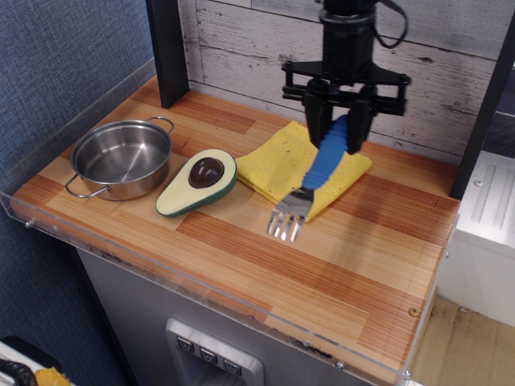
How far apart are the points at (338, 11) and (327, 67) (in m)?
0.043
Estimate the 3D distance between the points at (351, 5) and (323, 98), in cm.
8.1
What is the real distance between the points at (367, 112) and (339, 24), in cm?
7.2
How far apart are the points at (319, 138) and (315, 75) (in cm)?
5.6
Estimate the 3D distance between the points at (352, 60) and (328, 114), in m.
0.067
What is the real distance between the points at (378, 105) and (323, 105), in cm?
4.6
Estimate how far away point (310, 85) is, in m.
0.398
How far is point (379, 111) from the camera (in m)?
0.385
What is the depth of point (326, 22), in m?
0.349
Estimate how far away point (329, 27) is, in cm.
34.9
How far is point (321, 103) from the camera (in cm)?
39.7
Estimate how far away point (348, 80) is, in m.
0.374
